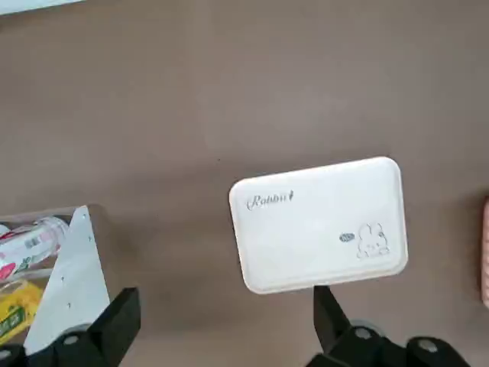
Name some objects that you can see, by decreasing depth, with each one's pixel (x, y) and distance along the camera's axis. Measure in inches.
- white rectangular plastic box: [341, 222], 21.4 in
- white open bin: [76, 293], 19.0 in
- yellow snack package: [20, 300], 16.8 in

